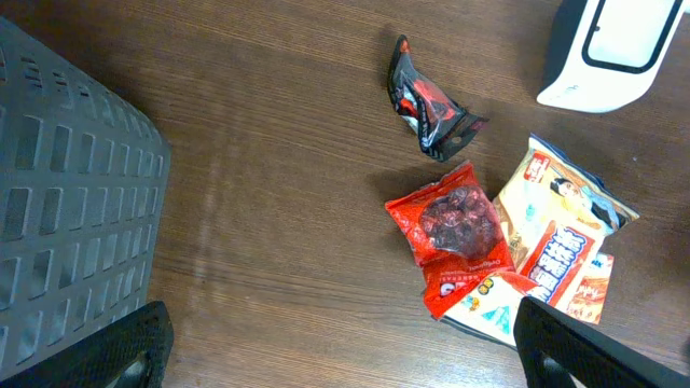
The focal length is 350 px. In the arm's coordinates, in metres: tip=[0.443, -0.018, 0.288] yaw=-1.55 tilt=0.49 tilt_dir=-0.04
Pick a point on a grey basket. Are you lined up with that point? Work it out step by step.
Grey basket: pixel (84, 150)
Going straight down, the gripper lands at: (335, 232)
Gap right in the image ~ -0.161 m
Gap up in the image ~ 0.063 m
Image right, in the arm's axes = (cos(yaw), sin(yaw)) = (cos(-1.55), sin(-1.55)) = (0.021, -1.000)
Image up, in the arm's axes = (-sin(yaw), cos(yaw)) = (1.000, 0.021)
Move = gap right * image right + gap up * image up = -0.161 * (0.021, -1.000) + 0.063 * (1.000, 0.021) = (0.060, 0.162) m
Target = tip + move = (0.443, -0.018) + (0.060, 0.162) = (0.503, 0.144) m
Length of the move = sqrt(0.060**2 + 0.162**2) = 0.173 m
Lined up (within 0.02 m)? 0.173 >= 0.02, so no
